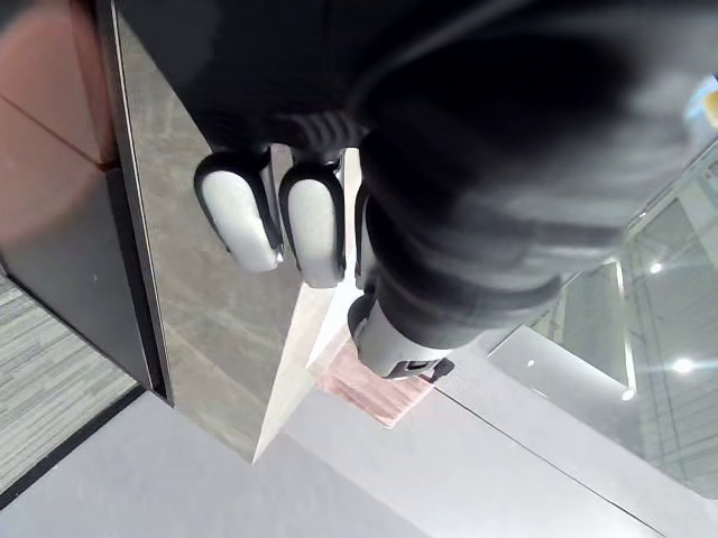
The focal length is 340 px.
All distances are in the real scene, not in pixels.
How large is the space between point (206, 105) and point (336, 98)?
4.0cm

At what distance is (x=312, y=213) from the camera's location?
0.10 m

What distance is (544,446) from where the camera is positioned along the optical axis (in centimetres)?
117.3

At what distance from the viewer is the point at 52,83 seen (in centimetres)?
17.0

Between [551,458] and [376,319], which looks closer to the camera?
[376,319]

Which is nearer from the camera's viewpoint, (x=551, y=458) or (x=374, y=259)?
(x=374, y=259)

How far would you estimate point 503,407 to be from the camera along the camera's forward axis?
1.21m

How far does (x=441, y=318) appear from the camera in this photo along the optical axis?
83 mm

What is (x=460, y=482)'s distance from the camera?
1111 millimetres

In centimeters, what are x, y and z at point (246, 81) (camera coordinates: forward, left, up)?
(8.5, 3.1, 5.1)

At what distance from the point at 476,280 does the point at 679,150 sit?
3.8cm

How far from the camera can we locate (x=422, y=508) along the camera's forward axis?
1.06m

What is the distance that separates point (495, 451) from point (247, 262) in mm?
1300

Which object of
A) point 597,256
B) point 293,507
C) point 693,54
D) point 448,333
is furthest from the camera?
point 293,507

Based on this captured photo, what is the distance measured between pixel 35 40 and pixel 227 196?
15.9cm

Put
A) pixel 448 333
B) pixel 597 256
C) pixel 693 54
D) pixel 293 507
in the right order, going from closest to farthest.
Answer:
pixel 693 54 → pixel 597 256 → pixel 448 333 → pixel 293 507

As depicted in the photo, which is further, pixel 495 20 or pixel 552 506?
pixel 552 506

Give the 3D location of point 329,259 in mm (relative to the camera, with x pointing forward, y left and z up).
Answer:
(114, 13, 8)

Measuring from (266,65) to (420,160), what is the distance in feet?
0.15

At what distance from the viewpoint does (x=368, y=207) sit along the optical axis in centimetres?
8.3

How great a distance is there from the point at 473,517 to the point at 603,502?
0.48 meters

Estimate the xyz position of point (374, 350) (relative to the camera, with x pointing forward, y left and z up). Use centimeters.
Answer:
(10.8, -0.2, -2.2)

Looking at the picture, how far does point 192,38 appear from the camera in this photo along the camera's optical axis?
0.08 meters
